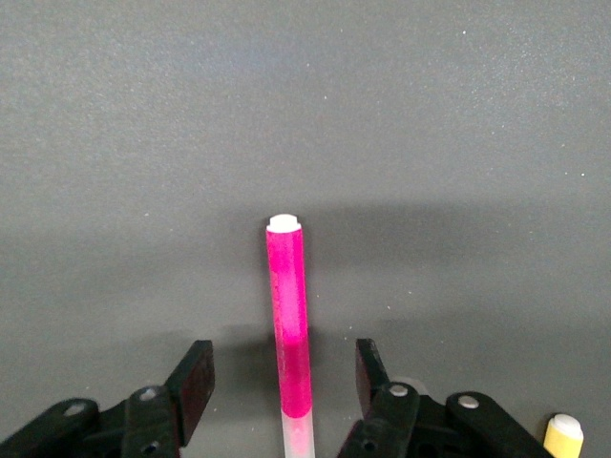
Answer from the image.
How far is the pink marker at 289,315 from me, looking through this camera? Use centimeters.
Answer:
16.5 centimeters
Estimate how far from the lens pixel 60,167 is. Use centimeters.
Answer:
15.6 centimeters
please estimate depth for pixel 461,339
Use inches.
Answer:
7.4 inches
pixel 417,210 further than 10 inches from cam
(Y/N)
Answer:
N
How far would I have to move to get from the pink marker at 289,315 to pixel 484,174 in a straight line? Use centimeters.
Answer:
11.3 centimeters
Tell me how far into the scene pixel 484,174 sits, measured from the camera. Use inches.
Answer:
6.9 inches
